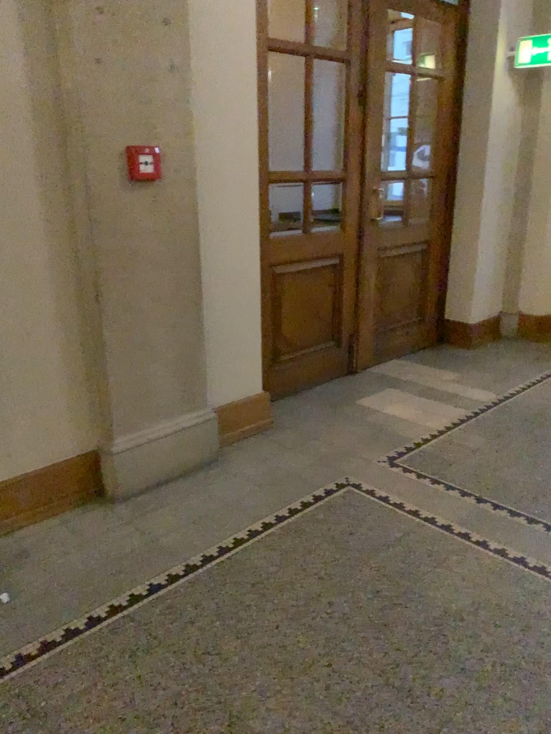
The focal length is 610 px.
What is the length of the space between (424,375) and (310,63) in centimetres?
224

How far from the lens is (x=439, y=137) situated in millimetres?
4750

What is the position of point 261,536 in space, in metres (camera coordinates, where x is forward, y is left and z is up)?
(2.50, 0.05, -0.73)

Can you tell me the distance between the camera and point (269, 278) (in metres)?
3.76

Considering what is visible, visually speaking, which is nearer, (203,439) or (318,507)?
(318,507)

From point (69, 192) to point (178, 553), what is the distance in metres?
1.52

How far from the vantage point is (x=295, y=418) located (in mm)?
3705

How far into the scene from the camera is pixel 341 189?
4047 mm

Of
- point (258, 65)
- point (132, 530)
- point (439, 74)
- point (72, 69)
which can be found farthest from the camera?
point (439, 74)

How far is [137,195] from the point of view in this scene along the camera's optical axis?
2590 millimetres

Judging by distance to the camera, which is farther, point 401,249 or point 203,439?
point 401,249

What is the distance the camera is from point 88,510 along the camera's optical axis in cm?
272

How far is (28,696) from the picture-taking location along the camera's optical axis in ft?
5.78

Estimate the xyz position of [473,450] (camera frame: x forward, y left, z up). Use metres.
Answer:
(3.30, -1.08, -0.50)

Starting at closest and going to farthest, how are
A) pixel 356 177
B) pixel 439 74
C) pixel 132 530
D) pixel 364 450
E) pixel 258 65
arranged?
1. pixel 132 530
2. pixel 258 65
3. pixel 364 450
4. pixel 356 177
5. pixel 439 74

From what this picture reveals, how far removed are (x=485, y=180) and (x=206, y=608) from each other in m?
4.09

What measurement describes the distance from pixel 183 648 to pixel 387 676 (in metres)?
0.64

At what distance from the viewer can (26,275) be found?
2434 millimetres

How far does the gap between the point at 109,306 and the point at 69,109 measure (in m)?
0.80

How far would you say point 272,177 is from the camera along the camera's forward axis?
363cm

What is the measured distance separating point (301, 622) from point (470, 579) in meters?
0.67

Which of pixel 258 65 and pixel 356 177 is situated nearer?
pixel 258 65

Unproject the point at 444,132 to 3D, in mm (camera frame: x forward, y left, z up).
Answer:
(4781, -1344, 1791)
